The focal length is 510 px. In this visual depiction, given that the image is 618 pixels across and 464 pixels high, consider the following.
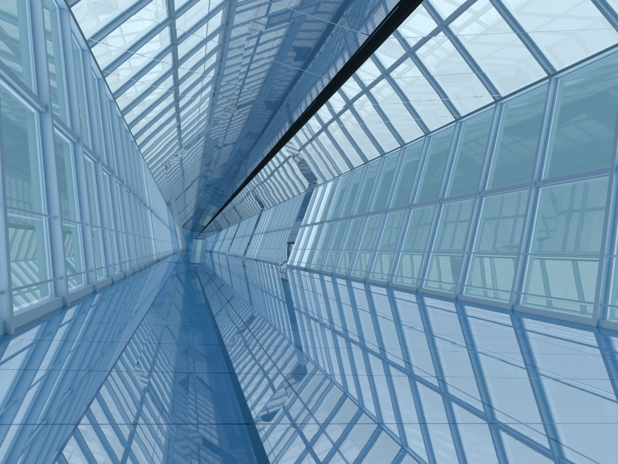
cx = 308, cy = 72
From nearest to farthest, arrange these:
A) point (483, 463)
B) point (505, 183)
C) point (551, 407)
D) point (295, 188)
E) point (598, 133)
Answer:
point (483, 463), point (551, 407), point (295, 188), point (505, 183), point (598, 133)

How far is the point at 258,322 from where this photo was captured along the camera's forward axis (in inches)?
212

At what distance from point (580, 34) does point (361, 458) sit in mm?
7627

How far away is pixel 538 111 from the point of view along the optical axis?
4466 cm

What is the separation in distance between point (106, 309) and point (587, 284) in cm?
4357

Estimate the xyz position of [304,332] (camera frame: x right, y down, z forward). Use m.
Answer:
(-0.04, 2.48, 4.87)

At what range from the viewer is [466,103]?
39.8ft

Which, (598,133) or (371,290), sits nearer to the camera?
(371,290)

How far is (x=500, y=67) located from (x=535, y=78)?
5.75ft

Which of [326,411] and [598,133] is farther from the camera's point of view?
[598,133]

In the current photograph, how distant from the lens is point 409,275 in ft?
103

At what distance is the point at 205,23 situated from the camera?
26.2 ft

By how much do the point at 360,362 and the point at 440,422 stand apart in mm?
1331

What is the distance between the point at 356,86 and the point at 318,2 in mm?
3117

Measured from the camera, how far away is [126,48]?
1006 cm

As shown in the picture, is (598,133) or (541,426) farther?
(598,133)

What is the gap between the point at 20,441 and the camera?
1.86 m

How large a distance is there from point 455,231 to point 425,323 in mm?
30689

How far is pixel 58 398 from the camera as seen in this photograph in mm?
2396

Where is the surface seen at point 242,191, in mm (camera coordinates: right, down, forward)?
(-3511, 6270, 26901)

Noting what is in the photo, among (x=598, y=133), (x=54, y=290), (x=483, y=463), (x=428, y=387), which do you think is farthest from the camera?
(x=598, y=133)

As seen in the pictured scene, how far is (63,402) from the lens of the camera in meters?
2.34

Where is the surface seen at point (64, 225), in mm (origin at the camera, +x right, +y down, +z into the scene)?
(-8023, 4993, 16752)
